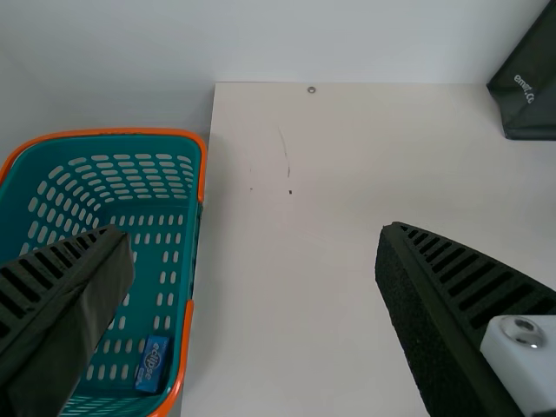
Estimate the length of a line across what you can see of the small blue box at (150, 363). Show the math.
Actual span ~ 3.8 cm
Endpoints: (139, 361), (163, 366)
Span in the image = sqrt((163 - 139)**2 + (366 - 361)**2) = 25 px
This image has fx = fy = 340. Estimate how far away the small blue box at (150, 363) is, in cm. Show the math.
Depth = focal length * actual span / span in the image = 340 * 3.8 / 25 = 51.7 cm
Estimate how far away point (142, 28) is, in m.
0.513
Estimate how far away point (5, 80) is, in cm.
58.0
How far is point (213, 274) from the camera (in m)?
0.446
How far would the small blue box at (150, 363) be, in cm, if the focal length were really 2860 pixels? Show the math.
Depth = focal length * actual span / span in the image = 2860 * 3.8 / 25 = 434.7 cm
